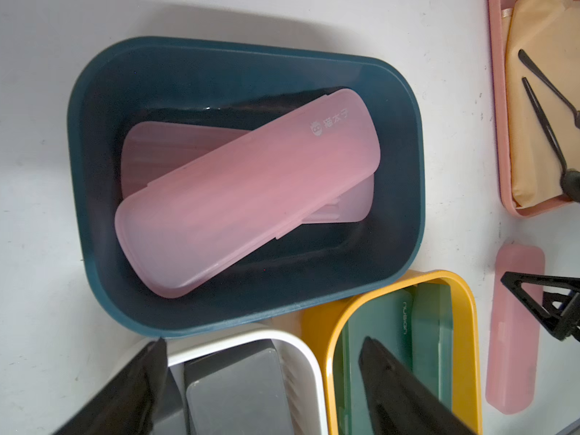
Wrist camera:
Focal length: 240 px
lateral offset of the blue tub at pixel (78, 150) from the gripper fingers, in centimeters?
=> 10 cm to the left
Along the viewing direction, how far away is the blue tub at pixel (78, 150), in centimeters?
=> 13 cm
